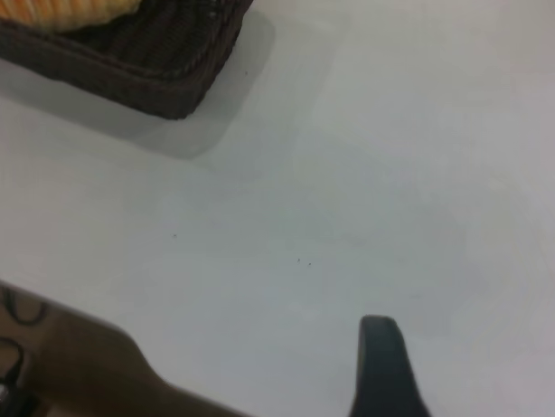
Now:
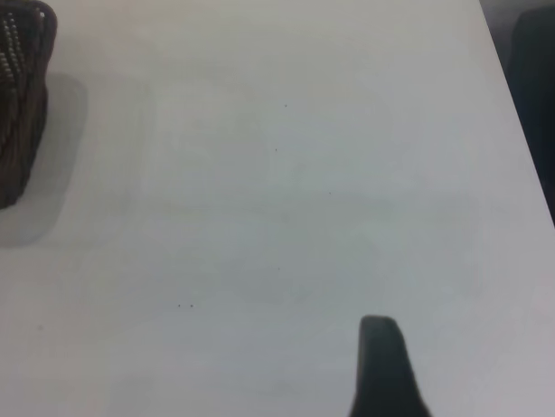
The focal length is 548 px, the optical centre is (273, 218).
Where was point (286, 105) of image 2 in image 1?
[464, 99]
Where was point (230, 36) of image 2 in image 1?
[428, 16]
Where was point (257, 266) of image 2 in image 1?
[384, 248]
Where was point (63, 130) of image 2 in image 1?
[244, 65]
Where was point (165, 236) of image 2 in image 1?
[306, 191]
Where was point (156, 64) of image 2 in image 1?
[347, 25]
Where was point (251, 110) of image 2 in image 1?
[426, 95]
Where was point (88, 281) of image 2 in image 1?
[226, 209]
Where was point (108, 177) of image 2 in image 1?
[271, 120]
